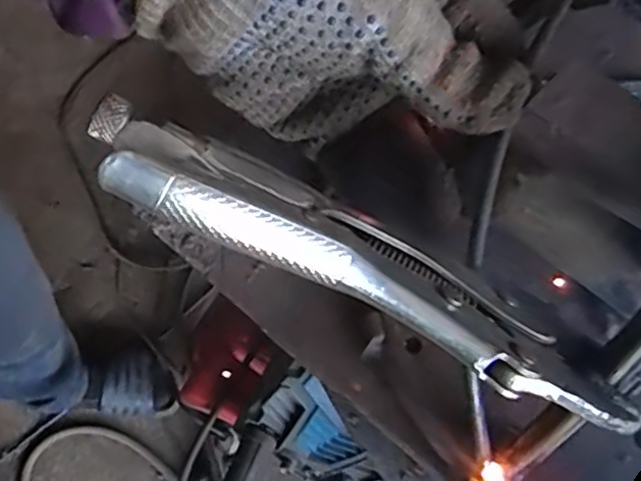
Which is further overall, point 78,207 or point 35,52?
point 35,52

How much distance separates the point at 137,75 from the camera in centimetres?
141.2

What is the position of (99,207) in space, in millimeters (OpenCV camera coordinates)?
(-415, -62, 1236)

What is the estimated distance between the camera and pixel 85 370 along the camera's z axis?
106.1 cm

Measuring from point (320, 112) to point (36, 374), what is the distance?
761 millimetres

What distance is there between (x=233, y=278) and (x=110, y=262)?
0.965 meters

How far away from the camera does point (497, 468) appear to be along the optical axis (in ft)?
0.795

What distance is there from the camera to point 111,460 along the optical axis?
1049 mm

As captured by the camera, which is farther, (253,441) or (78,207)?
(78,207)

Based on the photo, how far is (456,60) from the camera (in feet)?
0.744

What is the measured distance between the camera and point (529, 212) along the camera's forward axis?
27.7cm

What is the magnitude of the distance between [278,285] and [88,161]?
112.9 cm

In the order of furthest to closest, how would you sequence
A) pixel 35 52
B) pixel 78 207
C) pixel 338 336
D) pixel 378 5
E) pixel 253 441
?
pixel 35 52
pixel 78 207
pixel 253 441
pixel 338 336
pixel 378 5

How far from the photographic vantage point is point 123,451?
105.6 centimetres

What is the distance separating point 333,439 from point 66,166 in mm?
870

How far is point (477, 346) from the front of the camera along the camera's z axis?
18.3 centimetres

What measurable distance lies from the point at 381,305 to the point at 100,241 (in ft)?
3.643

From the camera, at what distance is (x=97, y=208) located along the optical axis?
4.059 feet

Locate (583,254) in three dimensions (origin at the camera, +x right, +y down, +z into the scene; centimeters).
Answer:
(10.4, 0.5, 27.3)

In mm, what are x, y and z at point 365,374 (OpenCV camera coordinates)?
(18, 55, 274)

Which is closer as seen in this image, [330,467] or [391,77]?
[391,77]

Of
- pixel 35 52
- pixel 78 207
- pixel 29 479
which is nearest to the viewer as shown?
pixel 29 479

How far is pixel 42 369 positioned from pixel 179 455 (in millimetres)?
287
